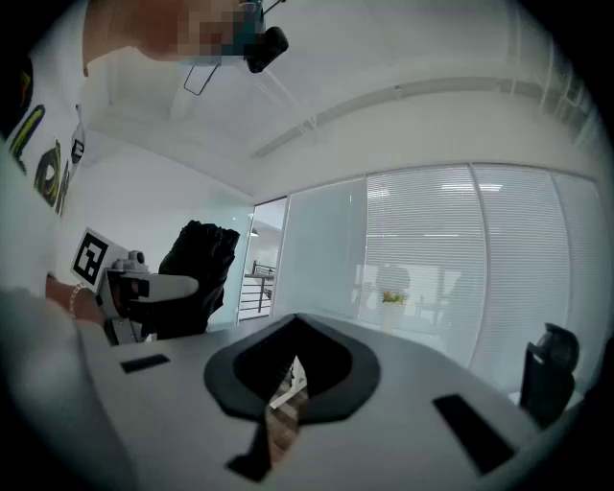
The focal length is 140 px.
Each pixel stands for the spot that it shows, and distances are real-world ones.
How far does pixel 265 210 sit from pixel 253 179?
2.605 feet

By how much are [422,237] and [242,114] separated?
2843mm

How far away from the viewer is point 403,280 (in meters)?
1.071

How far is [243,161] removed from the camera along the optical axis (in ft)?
8.034

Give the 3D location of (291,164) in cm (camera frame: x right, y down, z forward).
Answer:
(-26.2, -126.1, 212.9)

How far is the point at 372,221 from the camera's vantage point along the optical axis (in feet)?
4.341

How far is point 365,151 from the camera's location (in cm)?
145.7

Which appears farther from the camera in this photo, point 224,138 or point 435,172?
point 224,138

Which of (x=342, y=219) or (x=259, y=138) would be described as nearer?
(x=342, y=219)

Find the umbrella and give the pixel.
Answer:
[196,274]

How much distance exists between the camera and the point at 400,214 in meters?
1.183

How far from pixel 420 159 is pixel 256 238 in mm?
2572

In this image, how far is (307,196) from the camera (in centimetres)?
184.3

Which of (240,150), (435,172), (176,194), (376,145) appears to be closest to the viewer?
(435,172)

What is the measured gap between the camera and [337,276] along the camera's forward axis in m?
1.416

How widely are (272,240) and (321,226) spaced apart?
970 mm

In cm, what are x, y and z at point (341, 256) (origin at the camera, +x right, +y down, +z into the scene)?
(33.7, 13.0, 143.6)

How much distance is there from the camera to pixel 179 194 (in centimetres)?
166.7
